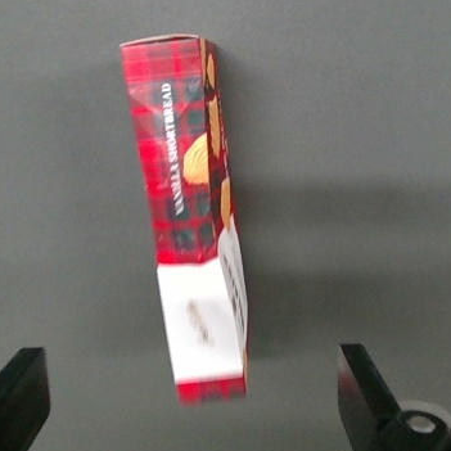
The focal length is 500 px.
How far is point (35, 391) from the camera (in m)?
0.14
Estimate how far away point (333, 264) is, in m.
0.38
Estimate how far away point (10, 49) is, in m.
0.35
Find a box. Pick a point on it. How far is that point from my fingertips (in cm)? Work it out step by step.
Where the fingertips would meet: at (188, 348), depth ≈ 16.3 cm
Box: at (172, 80), depth ≈ 26.1 cm
Forward = object depth - fingertip depth = 26.1 - 16.3 = 9.8 cm
Right of the fingertips ≈ -1.6 cm
Down from the fingertips ≈ -10.9 cm
Distance = √(forward² + right² + down²) = √(9.8² + (-1.6)² + (-10.9)²) = 14.7 cm
